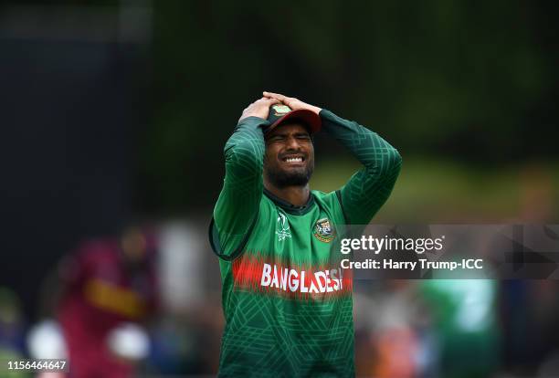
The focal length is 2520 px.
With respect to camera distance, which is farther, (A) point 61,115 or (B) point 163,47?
(B) point 163,47

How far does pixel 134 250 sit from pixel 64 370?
4.05 metres

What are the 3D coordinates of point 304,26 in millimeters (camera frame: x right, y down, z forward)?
(472, -3064, 47406)

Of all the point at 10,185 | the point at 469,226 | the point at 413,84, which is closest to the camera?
the point at 469,226

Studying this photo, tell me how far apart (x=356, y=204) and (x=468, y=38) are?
34.5m

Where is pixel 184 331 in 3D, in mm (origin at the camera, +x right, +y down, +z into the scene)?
(-1385, 2074, 36594)

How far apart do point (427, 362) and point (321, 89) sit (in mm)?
18181

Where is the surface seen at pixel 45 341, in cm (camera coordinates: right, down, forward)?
(-196, 128, 2108)

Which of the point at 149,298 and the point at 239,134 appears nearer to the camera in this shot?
the point at 239,134

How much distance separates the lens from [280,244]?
11609mm

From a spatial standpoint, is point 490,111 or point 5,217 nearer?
point 5,217

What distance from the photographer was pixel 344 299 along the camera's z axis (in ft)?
38.8

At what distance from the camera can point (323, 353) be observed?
11.5m

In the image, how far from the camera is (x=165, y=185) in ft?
161

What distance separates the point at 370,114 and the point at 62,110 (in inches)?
704

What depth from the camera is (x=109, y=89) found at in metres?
28.2

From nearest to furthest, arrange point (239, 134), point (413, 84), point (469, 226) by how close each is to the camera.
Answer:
point (239, 134) < point (469, 226) < point (413, 84)

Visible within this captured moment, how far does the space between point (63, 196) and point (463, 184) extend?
1815 cm

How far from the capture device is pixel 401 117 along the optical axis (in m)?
45.7

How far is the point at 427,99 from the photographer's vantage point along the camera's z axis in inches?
1813

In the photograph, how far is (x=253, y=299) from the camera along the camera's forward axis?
1141 centimetres

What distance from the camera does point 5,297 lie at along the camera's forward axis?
26641 mm

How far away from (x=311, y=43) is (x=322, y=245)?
3527 centimetres
